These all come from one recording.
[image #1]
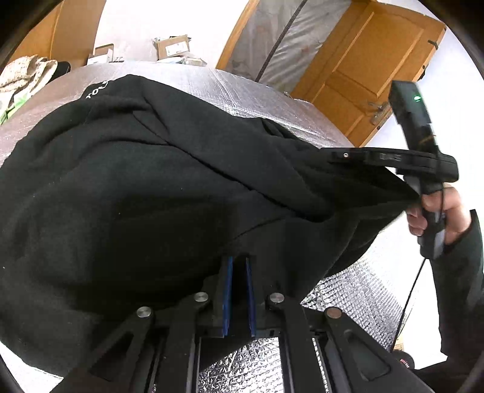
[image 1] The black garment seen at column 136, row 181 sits 13.0 cm from the camera.
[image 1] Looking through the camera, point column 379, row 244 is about 25.5 cm away.
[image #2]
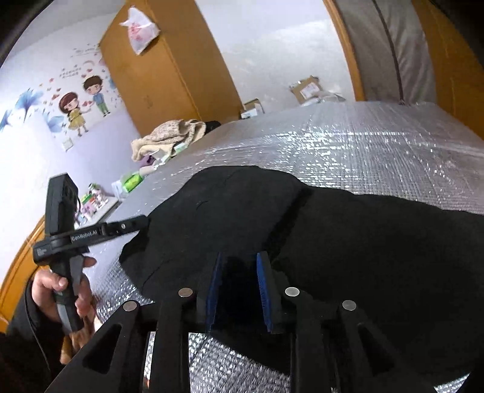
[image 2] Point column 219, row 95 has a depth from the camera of 123.6 cm.
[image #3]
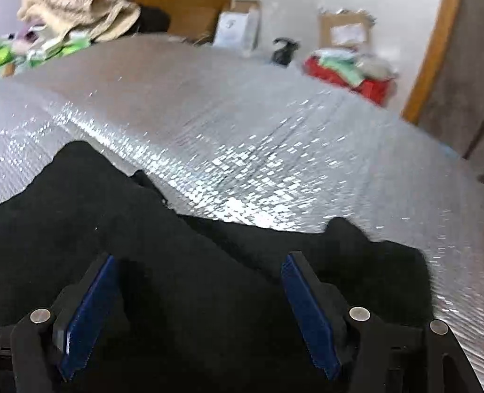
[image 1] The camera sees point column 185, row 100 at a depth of 16.0 cm.
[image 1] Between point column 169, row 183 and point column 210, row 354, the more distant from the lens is point column 169, row 183.
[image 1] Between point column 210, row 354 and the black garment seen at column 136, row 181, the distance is 13.5 cm.
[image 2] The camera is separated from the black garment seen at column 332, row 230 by 13.7 cm.
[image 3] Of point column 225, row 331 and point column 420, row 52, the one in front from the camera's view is point column 225, row 331.
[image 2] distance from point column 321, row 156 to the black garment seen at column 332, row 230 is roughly 16.4 cm
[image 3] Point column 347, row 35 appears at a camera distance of 92.6 cm.
